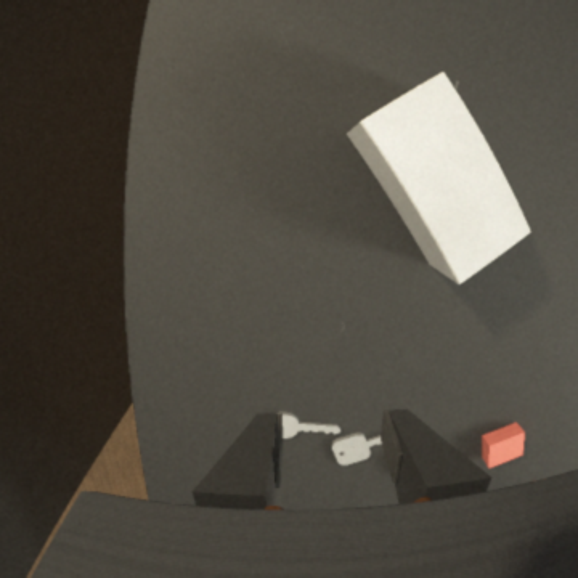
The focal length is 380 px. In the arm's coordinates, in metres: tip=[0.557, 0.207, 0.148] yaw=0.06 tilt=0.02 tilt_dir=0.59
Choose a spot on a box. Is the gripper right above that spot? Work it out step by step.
Box: pixel (442, 179)
Where the gripper would land: (316, 320)
Error right in the picture ≈ 0.057 m
Error up in the picture ≈ 0.085 m
Picture right, in the arm's axes = (cos(yaw), sin(yaw)) = (cos(0.06), sin(0.06)) = (0.998, 0.060)
Picture up, in the arm's axes = (-sin(yaw), cos(yaw)) = (-0.060, 0.998)
Move = error right · picture right + error up · picture up = 0.057 · (0.998, 0.060) + 0.085 · (-0.060, 0.998) = (0.052, 0.088) m
Goal = tip + move = (0.557, 0.207) + (0.052, 0.088) = (0.609, 0.295) m
Distance to move = √(0.052² + 0.088²) = 0.102 m
Lined up (within 0.02 m)? 0.102 ≥ 0.02, so no
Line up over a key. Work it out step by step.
Key: pixel (297, 426)
Where the gripper would land: (316, 320)
Error right in the picture ≈ -0.014 m
Error up in the picture ≈ -0.077 m
Picture right, in the arm's axes = (cos(yaw), sin(yaw)) = (cos(0.06), sin(0.06)) = (0.998, 0.060)
Picture up, in the arm's axes = (-sin(yaw), cos(yaw)) = (-0.060, 0.998)
Move = error right · picture right + error up · picture up = -0.014 · (0.998, 0.060) + (-0.077) · (-0.060, 0.998) = (-0.009, -0.078) m
Goal = tip + move = (0.557, 0.207) + (-0.009, -0.078) = (0.548, 0.129) m
Distance to move = √((-0.009)² + (-0.078)²) = 0.079 m
Lined up already (within 0.02 m)? 0.079 ≥ 0.02, so no
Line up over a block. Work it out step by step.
Block: pixel (503, 445)
Where the gripper would land: (316, 320)
Error right in the picture ≈ 0.144 m
Error up in the picture ≈ -0.106 m
Picture right, in the arm's axes = (cos(yaw), sin(yaw)) = (cos(0.06), sin(0.06)) = (0.998, 0.060)
Picture up, in the arm's axes = (-sin(yaw), cos(yaw)) = (-0.060, 0.998)
Move = error right · picture right + error up · picture up = 0.144 · (0.998, 0.060) + (-0.106) · (-0.060, 0.998) = (0.150, -0.097) m
Goal = tip + move = (0.557, 0.207) + (0.150, -0.097) = (0.707, 0.110) m
Distance to move = √(0.150² + (-0.097)²) = 0.179 m
Lined up already (within 0.02 m)? 0.179 ≥ 0.02, so no
